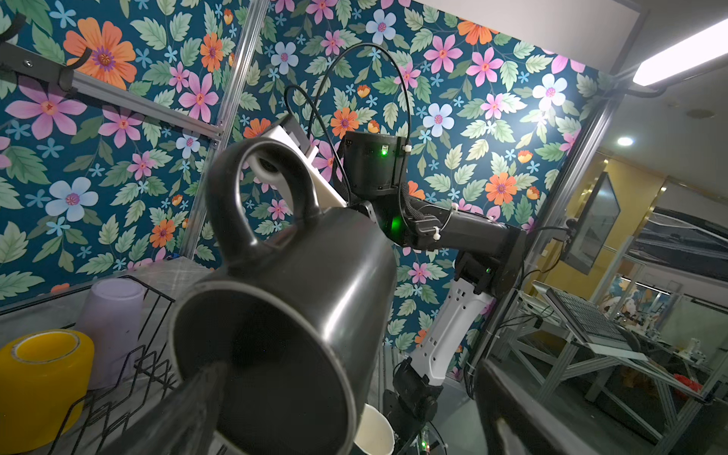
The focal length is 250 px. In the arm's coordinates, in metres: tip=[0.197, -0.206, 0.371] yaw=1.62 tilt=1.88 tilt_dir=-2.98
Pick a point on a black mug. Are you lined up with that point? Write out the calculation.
Black mug: at (286, 315)
Spot straight below the gripper: (347, 377)
Gap right in the picture ≈ -0.027 m
Gap up in the picture ≈ -0.012 m (measured in the arm's xy plane; from this camera angle, the point appears above the landing spot)
Picture right, in the arm's axes = (cos(yaw), sin(yaw)) = (cos(1.62), sin(1.62)) = (-0.049, 0.999)
Picture up, in the arm's axes = (-sin(yaw), cos(yaw)) = (-0.999, -0.049)
Move = gap right * picture right + gap up * picture up = -0.027 * (-0.049, 0.999) + (-0.012) * (-0.999, -0.049) = (0.013, -0.026) m
New position = tip + move = (0.197, -0.206) + (0.013, -0.026) = (0.210, -0.232) m
Length of the move = sqrt(0.013^2 + (-0.026)^2) = 0.029 m
Lined up (within 0.02 m)? 0.029 >= 0.02, so no
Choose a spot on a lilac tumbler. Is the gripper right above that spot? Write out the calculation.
Lilac tumbler: at (110, 319)
Spot straight below the gripper: (347, 377)
Gap right in the picture ≈ -0.277 m
Gap up in the picture ≈ 0.257 m
Picture right, in the arm's axes = (cos(yaw), sin(yaw)) = (cos(1.62), sin(1.62)) = (-0.049, 0.999)
Picture up, in the arm's axes = (-sin(yaw), cos(yaw)) = (-0.999, -0.049)
Move = gap right * picture right + gap up * picture up = -0.277 * (-0.049, 0.999) + 0.257 * (-0.999, -0.049) = (-0.243, -0.289) m
New position = tip + move = (0.197, -0.206) + (-0.243, -0.289) = (-0.046, -0.495) m
Length of the move = sqrt((-0.243)^2 + (-0.289)^2) = 0.378 m
Lined up (within 0.02 m)? 0.378 >= 0.02, so no
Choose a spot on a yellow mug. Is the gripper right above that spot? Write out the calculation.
Yellow mug: at (59, 354)
Spot straight below the gripper: (347, 377)
Gap right in the picture ≈ -0.272 m
Gap up in the picture ≈ 0.189 m
Picture right, in the arm's axes = (cos(yaw), sin(yaw)) = (cos(1.62), sin(1.62)) = (-0.049, 0.999)
Picture up, in the arm's axes = (-sin(yaw), cos(yaw)) = (-0.999, -0.049)
Move = gap right * picture right + gap up * picture up = -0.272 * (-0.049, 0.999) + 0.189 * (-0.999, -0.049) = (-0.175, -0.281) m
New position = tip + move = (0.197, -0.206) + (-0.175, -0.281) = (0.022, -0.487) m
Length of the move = sqrt((-0.175)^2 + (-0.281)^2) = 0.331 m
Lined up (within 0.02 m)? 0.331 >= 0.02, so no
